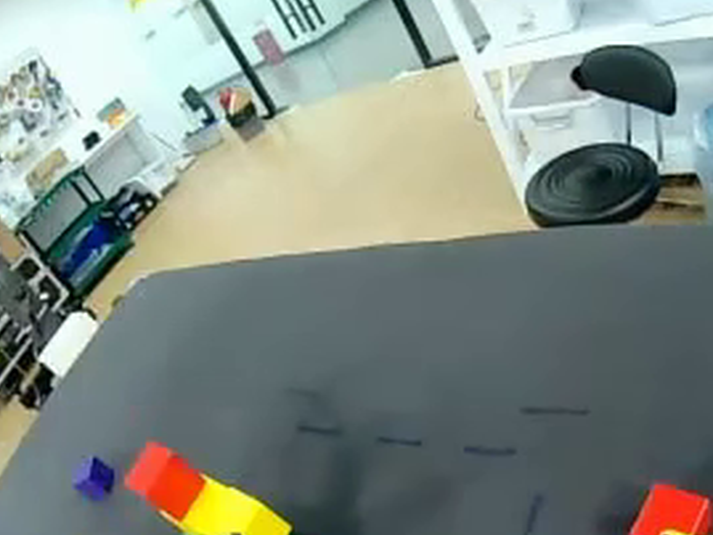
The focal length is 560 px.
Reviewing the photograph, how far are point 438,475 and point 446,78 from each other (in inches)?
125.91

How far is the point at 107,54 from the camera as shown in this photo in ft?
13.64

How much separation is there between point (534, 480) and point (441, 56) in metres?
3.46

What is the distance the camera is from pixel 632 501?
0.25 m

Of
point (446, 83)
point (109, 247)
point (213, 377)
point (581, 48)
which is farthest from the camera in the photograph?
point (109, 247)

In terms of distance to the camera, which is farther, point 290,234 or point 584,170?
point 290,234

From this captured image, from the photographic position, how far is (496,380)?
363 mm

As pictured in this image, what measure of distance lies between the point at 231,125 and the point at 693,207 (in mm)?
3593

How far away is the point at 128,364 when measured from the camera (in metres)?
0.69

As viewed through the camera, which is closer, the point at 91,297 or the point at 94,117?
the point at 91,297

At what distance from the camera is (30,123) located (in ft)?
12.28

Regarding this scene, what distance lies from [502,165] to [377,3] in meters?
1.84

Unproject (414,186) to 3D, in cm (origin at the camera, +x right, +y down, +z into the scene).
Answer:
(23.4, -33.7, 230.9)

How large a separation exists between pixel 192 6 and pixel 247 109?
95.2 centimetres

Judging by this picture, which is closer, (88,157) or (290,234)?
(290,234)

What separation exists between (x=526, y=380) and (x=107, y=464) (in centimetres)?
45.7

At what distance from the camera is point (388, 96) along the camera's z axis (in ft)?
11.15

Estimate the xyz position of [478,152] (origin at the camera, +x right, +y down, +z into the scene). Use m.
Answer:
(0.493, -0.490, 2.277)

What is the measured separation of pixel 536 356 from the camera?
1.182 feet

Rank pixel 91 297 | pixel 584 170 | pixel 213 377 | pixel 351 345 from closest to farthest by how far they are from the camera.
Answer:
pixel 351 345
pixel 213 377
pixel 584 170
pixel 91 297

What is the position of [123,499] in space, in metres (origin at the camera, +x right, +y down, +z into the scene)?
(-0.240, 0.215, 0.486)

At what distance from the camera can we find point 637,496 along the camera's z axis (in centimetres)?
24.9

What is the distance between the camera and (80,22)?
3931mm
